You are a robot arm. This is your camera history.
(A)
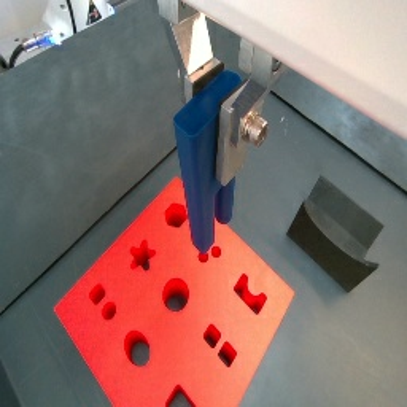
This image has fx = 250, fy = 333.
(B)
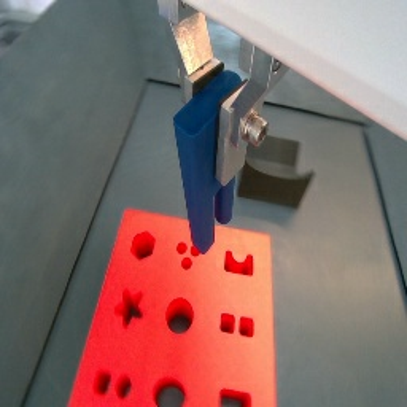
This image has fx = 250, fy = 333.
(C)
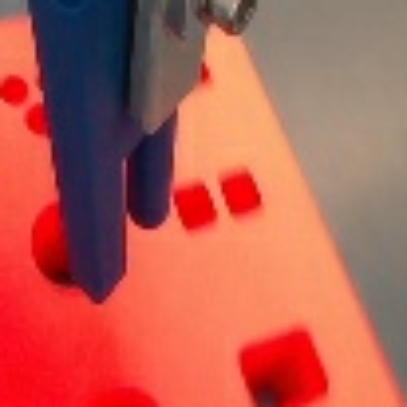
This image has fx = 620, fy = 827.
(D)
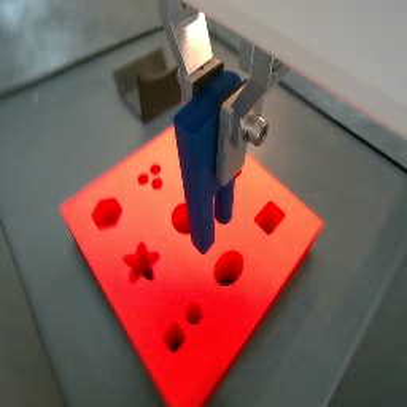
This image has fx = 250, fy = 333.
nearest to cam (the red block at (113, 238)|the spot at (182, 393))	the spot at (182, 393)
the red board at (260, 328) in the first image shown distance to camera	32.1 cm
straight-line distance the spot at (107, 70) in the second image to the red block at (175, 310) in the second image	40.0 cm
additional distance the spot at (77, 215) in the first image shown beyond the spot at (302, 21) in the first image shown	34.0 cm
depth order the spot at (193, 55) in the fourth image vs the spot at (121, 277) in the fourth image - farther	the spot at (121, 277) in the fourth image
